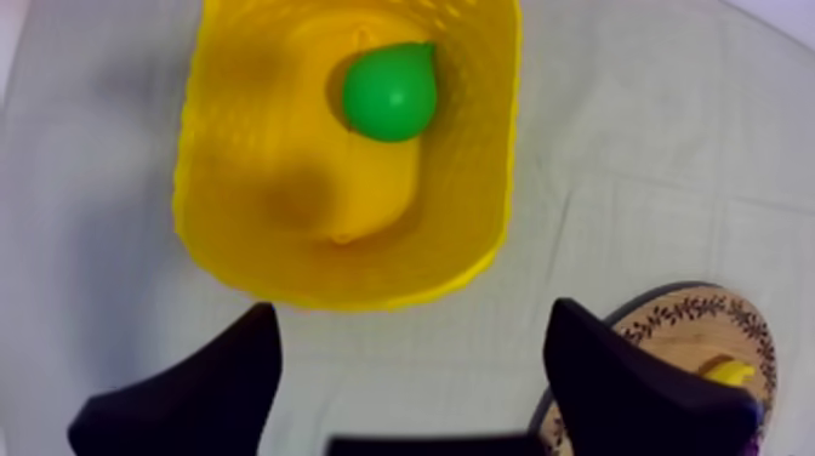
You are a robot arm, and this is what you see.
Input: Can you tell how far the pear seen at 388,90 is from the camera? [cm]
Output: About 29.1 cm.
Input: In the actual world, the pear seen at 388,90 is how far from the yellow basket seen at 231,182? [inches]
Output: Approximately 4.6 in.
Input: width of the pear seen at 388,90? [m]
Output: My estimate is 0.062 m.
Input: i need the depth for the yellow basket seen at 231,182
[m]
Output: About 0.289 m from the camera.
